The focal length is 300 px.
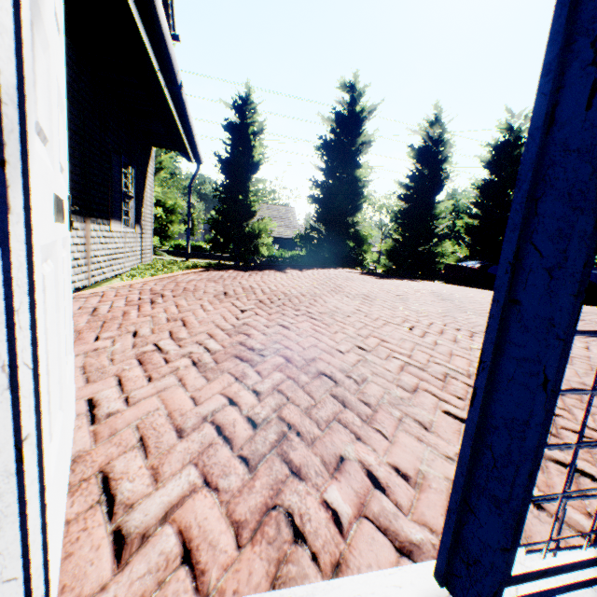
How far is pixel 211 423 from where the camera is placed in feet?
5.97

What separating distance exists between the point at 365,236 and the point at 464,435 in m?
16.3

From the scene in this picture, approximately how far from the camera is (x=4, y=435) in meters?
0.55

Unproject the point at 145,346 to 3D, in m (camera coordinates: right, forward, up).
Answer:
(-1.47, 2.87, -0.46)

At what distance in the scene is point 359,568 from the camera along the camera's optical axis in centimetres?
109

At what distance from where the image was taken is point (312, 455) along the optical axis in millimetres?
1633

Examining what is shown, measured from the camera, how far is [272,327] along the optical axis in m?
3.84

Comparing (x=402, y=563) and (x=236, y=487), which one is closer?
(x=402, y=563)

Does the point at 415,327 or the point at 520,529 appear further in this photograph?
the point at 415,327

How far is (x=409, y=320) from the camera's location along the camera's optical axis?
4902 millimetres

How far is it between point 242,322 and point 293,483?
2.68m

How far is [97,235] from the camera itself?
17.7 ft

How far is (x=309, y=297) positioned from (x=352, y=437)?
428 cm

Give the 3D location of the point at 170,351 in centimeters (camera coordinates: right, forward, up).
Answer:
(-121, 282, -50)

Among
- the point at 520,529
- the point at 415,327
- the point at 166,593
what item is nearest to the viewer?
the point at 520,529

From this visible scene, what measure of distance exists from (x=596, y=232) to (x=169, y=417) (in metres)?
2.08

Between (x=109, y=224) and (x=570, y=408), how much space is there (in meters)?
7.31

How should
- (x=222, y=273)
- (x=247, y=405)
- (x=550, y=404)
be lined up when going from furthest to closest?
1. (x=222, y=273)
2. (x=247, y=405)
3. (x=550, y=404)

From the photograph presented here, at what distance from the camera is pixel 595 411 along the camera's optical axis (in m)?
2.43

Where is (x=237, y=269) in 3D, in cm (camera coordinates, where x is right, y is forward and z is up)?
(-190, 927, 91)

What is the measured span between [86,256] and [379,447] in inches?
213

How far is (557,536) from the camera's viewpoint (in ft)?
3.84

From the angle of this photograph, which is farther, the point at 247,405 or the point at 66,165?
the point at 247,405
